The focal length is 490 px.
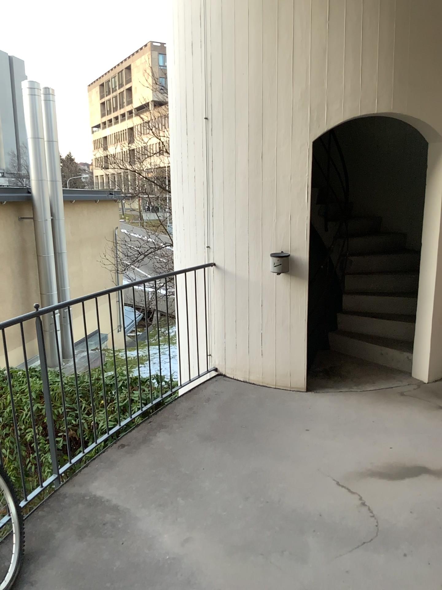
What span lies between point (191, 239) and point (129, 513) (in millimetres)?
2519

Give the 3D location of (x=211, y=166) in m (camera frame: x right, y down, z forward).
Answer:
(-0.07, -1.04, 4.13)

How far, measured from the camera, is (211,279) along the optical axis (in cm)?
433

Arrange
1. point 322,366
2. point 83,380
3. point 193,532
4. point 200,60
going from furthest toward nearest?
point 322,366 > point 200,60 > point 83,380 > point 193,532

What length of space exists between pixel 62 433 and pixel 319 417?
1.80 m

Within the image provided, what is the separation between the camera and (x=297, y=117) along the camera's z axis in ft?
12.0

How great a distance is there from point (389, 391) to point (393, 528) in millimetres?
1736

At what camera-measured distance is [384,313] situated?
487cm

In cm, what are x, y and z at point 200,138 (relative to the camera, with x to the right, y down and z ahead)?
(-17, -129, 419)

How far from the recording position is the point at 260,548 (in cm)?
224

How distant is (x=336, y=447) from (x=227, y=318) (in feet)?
4.93

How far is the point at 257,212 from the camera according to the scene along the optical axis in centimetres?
392

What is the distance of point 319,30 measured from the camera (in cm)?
353

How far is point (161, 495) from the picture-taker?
263 centimetres

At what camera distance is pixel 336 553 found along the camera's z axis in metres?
2.22

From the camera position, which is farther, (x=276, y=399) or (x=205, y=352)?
(x=205, y=352)

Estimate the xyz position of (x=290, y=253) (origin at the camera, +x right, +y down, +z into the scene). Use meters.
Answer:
(0.55, -0.28, 3.87)

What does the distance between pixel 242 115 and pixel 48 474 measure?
2.88 metres

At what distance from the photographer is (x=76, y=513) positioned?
2.49 m

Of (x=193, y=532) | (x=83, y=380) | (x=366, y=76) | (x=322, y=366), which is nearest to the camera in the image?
(x=193, y=532)

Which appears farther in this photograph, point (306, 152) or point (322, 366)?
point (322, 366)

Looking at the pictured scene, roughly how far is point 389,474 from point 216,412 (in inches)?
51.3

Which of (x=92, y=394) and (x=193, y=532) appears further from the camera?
(x=92, y=394)
